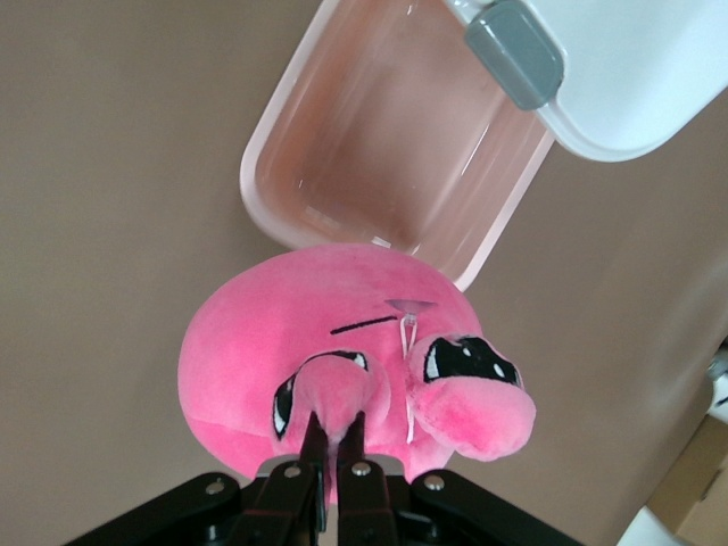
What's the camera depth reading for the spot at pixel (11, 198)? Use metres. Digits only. 0.487
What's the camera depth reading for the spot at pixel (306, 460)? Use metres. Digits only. 0.125
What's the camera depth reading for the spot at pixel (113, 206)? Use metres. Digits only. 0.495
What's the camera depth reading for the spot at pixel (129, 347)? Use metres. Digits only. 0.518
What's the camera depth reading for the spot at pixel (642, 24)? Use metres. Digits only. 0.236
